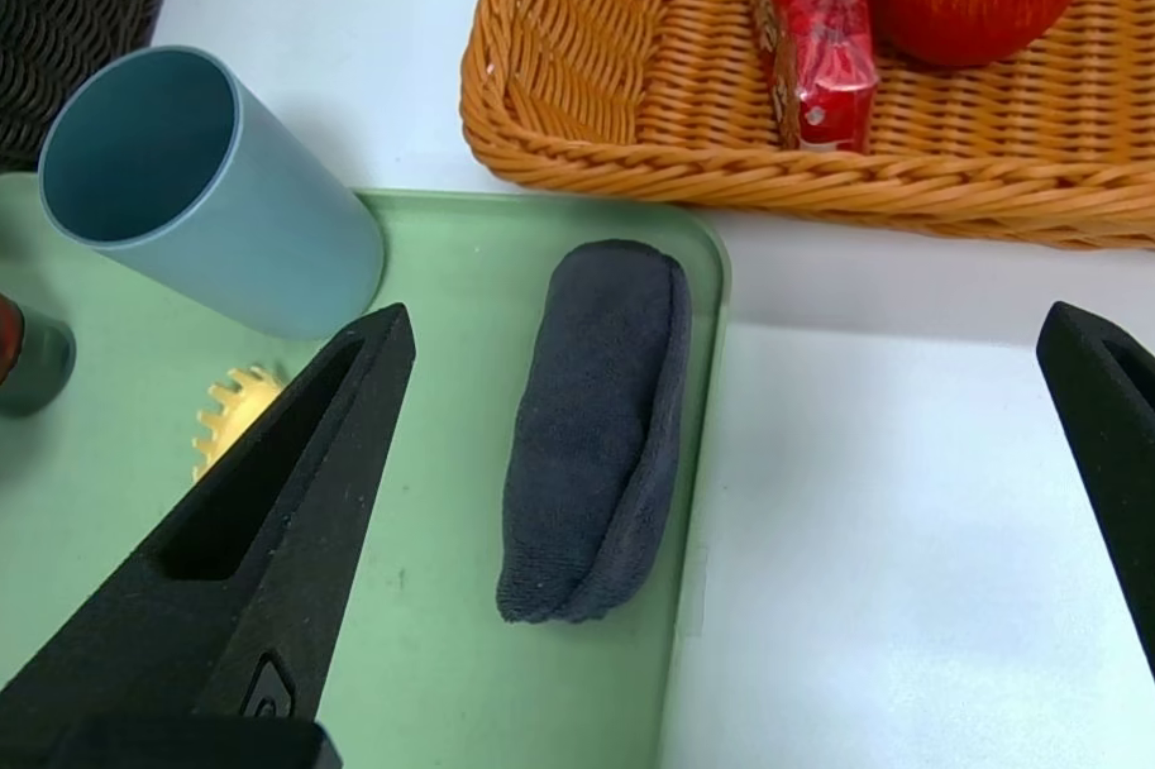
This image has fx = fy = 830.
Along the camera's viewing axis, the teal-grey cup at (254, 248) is 26.8 cm out.
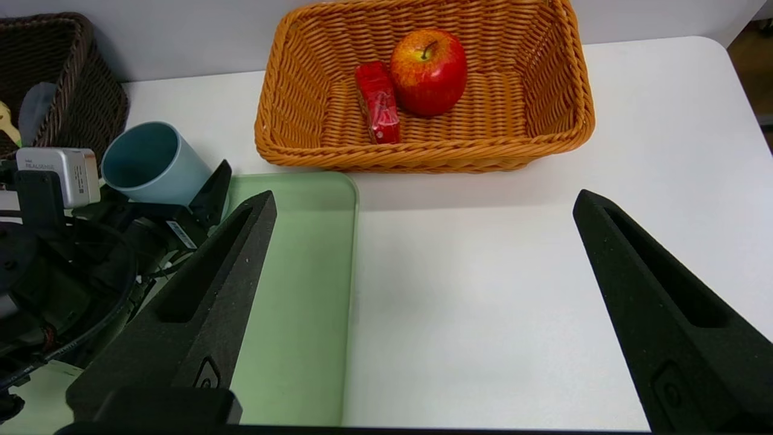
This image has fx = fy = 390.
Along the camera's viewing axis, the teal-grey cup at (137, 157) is 36.2 cm out.
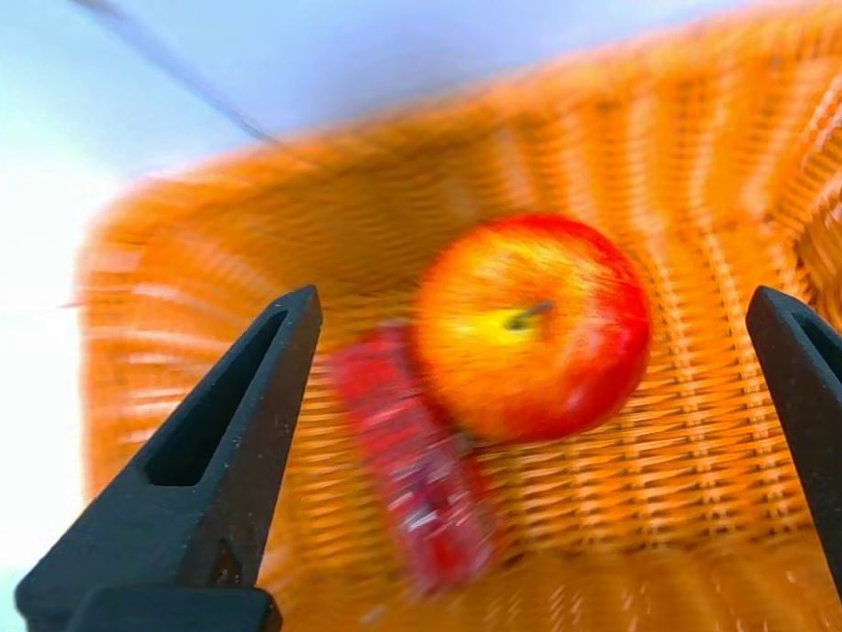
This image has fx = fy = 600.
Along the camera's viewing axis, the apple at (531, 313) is 18.3 cm out.
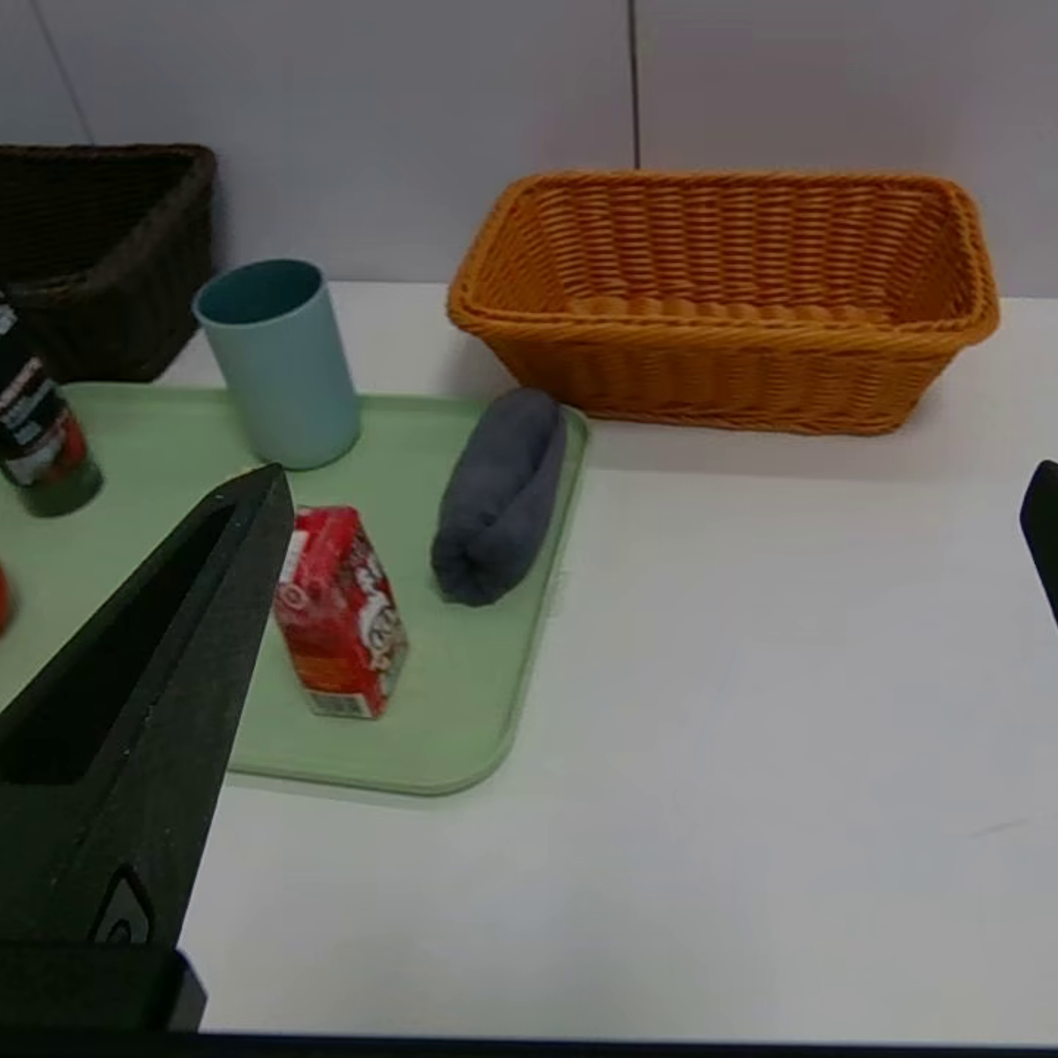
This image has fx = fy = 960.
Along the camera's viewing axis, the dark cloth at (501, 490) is 45.6 cm out.
